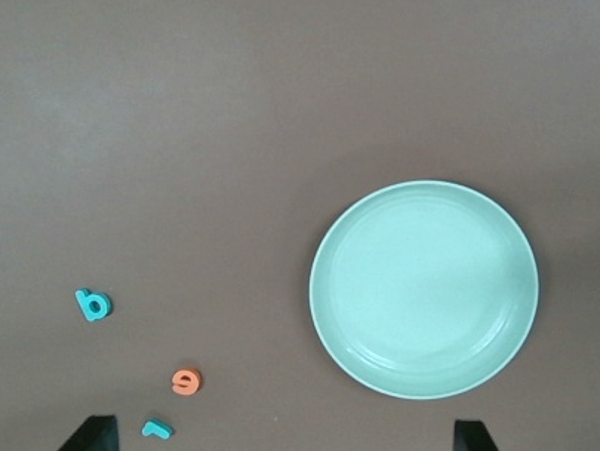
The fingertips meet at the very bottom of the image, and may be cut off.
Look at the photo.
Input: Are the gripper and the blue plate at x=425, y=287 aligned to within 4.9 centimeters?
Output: Nope
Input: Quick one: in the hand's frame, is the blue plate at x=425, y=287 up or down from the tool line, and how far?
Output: Down 1.5 inches
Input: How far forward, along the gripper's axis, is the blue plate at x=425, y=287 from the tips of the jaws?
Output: 13.9 inches
